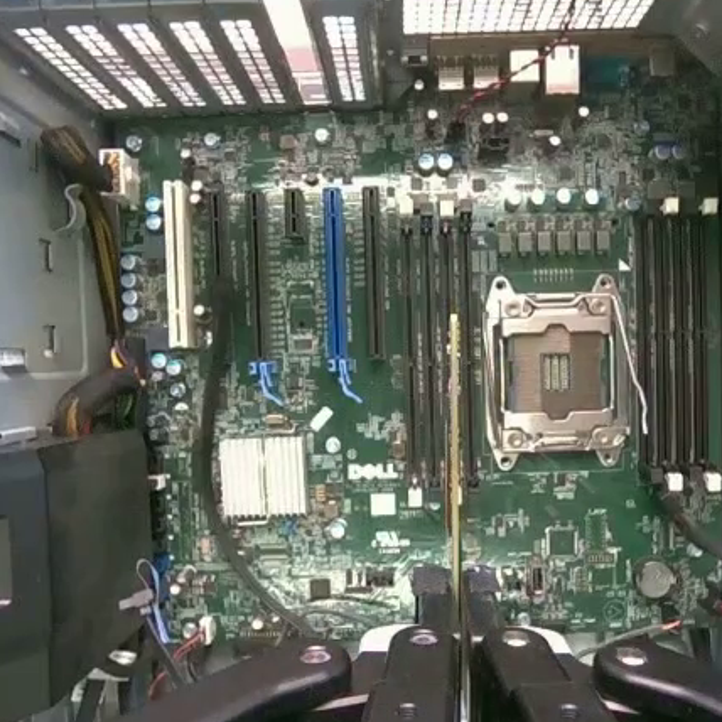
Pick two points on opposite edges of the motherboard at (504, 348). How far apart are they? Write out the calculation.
Real size ≈ 30.3 cm
Opposite edges: (149, 361), (719, 341)
Size in pixels = √((719 − 149)² + (361 − 341)²) = 570 px
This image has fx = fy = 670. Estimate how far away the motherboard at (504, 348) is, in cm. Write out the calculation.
Depth = focal length × real size ÷ size in pixels = 670 × 30.3 ÷ 570 = 35.6 cm
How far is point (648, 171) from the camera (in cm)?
35.4
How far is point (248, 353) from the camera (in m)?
0.35
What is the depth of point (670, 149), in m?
0.35
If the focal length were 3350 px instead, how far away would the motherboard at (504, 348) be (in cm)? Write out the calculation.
Depth = focal length × real size ÷ size in pixels = 3350 × 30.3 ÷ 570 = 178.1 cm
